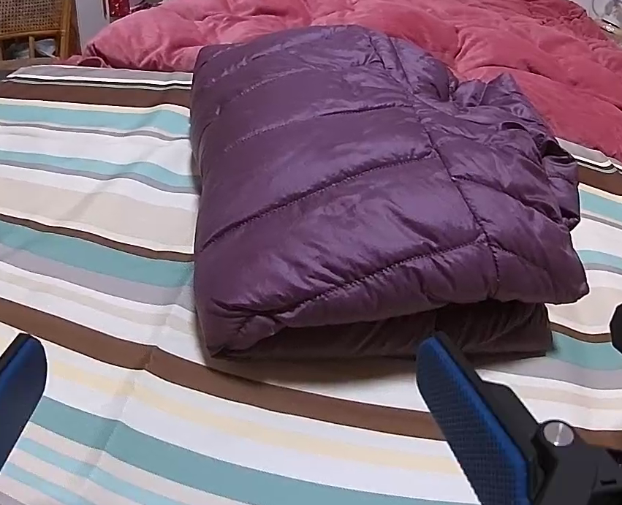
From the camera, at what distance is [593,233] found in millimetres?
396

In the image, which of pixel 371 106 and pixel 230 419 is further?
pixel 371 106

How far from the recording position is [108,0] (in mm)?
1819

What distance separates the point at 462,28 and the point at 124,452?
3.502 feet

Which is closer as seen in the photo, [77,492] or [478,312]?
[77,492]

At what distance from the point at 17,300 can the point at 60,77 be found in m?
0.45

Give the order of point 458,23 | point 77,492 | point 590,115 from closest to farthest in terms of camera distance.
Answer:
point 77,492
point 590,115
point 458,23

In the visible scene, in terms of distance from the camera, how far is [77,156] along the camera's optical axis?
400 mm

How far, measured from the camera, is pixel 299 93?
1.059ft

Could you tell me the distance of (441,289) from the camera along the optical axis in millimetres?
219

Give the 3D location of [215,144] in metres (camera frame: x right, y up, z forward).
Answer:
(-0.071, 0.081, 0.324)

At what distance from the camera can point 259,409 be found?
0.22 metres

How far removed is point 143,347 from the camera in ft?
0.79

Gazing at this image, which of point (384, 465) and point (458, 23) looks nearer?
point (384, 465)

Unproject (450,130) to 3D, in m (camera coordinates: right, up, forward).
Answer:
(0.094, 0.077, 0.278)

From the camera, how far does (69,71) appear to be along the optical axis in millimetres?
569

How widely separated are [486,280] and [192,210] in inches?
9.33

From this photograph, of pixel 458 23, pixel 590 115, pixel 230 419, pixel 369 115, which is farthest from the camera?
pixel 458 23

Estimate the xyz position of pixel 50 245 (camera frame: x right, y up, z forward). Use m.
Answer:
(-0.198, 0.002, 0.301)

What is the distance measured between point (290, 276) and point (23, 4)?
144.9 cm

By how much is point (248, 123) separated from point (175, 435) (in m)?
0.22

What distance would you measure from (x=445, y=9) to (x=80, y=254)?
1.27 meters

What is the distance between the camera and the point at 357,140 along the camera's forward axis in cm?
26.3
